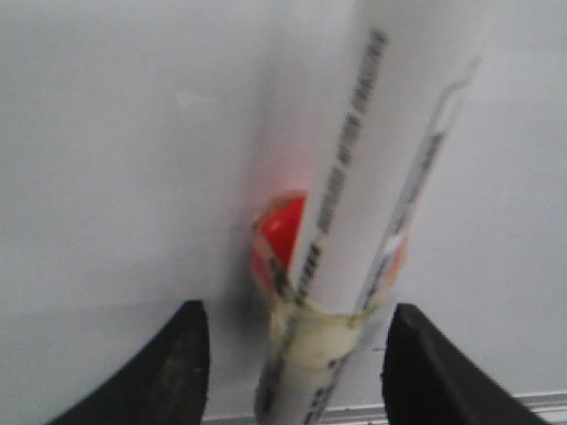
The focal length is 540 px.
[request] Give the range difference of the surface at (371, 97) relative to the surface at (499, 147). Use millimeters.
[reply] Around -34 mm.
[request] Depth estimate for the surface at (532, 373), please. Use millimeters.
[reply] Around 162 mm.
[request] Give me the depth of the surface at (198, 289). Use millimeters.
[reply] Around 120 mm.
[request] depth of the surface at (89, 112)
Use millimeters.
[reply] Around 87 mm.
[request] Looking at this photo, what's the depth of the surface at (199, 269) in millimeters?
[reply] Around 116 mm.
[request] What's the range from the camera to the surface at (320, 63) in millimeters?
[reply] Around 83 mm.
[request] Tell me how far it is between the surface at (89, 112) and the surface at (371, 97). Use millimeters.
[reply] Around 47 mm.
